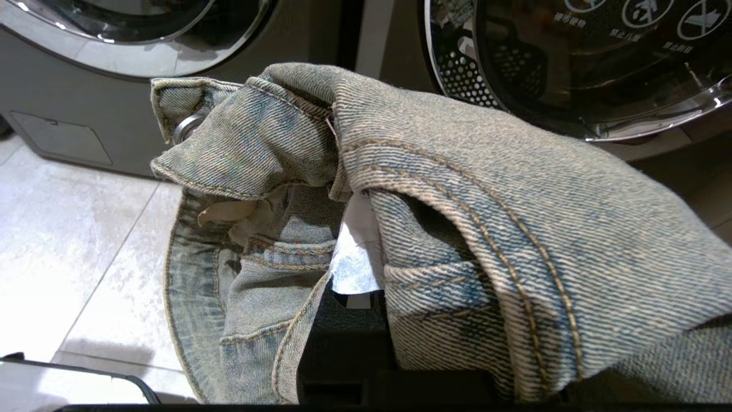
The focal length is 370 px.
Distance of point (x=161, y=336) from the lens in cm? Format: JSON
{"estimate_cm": 66.3}

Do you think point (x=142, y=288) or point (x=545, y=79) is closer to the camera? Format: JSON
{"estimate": "point (x=545, y=79)"}

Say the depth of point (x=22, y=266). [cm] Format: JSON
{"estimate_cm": 69.5}

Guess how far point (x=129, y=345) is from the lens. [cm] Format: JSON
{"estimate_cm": 64.5}

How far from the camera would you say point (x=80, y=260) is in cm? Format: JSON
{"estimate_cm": 71.7}

